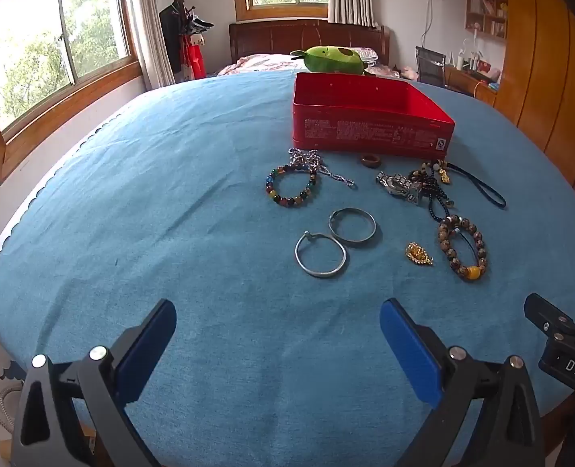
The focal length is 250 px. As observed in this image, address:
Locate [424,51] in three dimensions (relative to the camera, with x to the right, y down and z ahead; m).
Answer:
(1.303, -1.699, 1.567)

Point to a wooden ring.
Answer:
(370, 160)

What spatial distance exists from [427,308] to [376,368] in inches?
2.68

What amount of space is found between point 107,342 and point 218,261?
0.13 m

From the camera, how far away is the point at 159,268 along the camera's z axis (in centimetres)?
21.5

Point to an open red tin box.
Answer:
(370, 127)

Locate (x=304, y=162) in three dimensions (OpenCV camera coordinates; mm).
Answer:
(22, -91, 310)

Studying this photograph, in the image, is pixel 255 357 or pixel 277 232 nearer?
pixel 255 357

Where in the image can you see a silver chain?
[309,161]

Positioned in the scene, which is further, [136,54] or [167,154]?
[136,54]

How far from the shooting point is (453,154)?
0.34 m

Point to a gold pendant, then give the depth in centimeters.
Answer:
[419, 254], 21.2 centimeters

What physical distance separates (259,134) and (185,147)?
12.1cm

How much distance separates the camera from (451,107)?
52.6 cm

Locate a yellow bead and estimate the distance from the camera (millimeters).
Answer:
(474,273), 188 millimeters

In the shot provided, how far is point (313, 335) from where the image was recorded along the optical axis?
17.2cm

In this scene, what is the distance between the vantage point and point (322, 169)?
30.2 centimetres

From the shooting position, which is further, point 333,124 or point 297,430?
point 333,124

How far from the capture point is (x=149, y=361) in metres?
0.07

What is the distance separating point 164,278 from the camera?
20.9 centimetres

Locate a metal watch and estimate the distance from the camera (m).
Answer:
(400, 185), 0.269 m

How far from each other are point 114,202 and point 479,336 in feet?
1.46

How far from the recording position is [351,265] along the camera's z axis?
0.21 m
